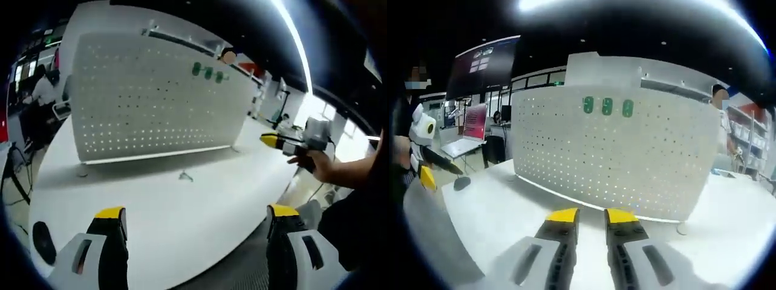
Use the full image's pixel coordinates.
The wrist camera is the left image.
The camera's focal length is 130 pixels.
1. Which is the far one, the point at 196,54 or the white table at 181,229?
I'd go with the point at 196,54.
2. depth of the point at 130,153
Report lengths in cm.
Maybe 37.7cm.
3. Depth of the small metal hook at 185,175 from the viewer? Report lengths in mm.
I'd estimate 402mm.
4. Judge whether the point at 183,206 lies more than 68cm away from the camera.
No
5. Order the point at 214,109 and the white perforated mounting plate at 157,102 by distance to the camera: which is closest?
The white perforated mounting plate at 157,102, it seems.
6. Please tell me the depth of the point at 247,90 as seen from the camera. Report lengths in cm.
It's roughly 52.1cm from the lens.
